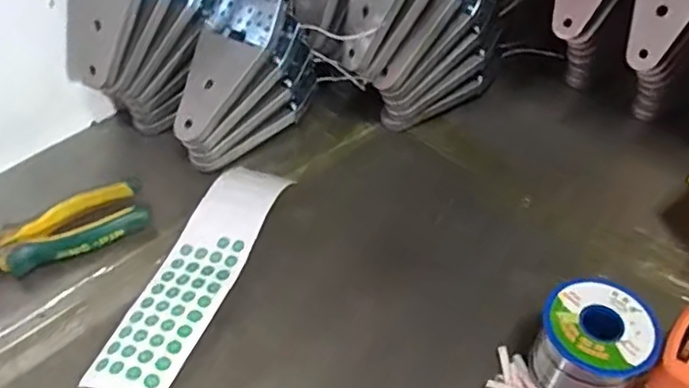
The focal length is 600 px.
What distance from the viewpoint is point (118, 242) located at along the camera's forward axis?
0.461 metres

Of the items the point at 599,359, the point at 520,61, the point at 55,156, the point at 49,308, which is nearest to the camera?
the point at 599,359

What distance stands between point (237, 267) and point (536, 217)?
9.59 inches

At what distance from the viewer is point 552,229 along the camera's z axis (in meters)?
0.480

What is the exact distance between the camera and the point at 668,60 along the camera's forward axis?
51.4 centimetres

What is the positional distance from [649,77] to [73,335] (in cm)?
50.9

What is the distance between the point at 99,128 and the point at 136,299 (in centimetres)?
21.7

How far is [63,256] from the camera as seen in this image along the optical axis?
17.74 inches

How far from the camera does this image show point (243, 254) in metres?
0.452

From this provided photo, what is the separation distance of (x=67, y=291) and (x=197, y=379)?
4.98 inches

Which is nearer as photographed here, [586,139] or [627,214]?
[627,214]

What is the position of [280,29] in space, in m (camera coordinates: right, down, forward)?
(-0.052, -0.134, 0.497)

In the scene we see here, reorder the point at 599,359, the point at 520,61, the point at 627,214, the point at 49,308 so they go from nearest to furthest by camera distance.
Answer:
the point at 599,359 → the point at 49,308 → the point at 627,214 → the point at 520,61

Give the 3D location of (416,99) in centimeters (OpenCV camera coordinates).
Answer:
(6.6, -8.6, 54.9)

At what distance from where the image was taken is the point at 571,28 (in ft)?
1.807

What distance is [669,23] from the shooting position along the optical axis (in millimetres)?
495

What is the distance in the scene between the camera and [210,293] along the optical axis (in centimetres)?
42.9

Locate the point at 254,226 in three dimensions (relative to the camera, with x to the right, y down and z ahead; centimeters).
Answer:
(-6.9, 2.5, 46.2)

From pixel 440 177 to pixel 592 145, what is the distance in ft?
0.508

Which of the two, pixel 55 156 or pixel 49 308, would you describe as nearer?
pixel 49 308

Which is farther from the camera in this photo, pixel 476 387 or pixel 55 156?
pixel 55 156

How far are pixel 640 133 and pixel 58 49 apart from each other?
53.1 centimetres

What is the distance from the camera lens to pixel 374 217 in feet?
1.624
